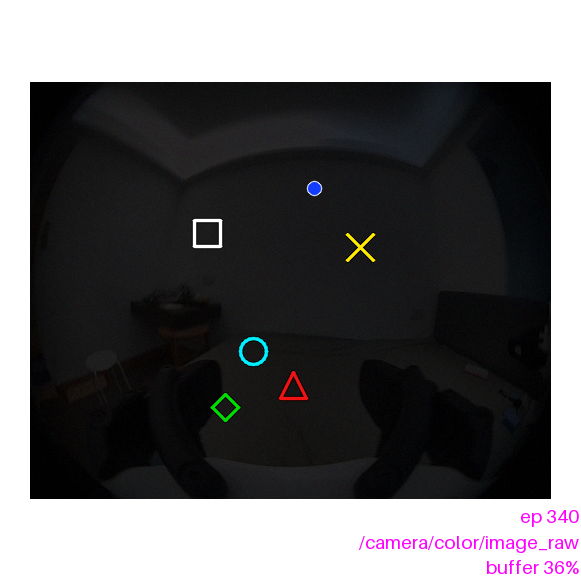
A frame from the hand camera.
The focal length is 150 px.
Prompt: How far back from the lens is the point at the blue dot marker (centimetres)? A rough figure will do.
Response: 130 cm

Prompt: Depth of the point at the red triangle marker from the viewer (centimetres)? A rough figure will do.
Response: 68 cm

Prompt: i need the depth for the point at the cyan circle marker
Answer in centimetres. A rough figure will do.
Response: 103 cm

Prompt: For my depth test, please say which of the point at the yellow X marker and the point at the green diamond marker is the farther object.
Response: the point at the yellow X marker

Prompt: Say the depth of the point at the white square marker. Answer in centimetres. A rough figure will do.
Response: 153 cm

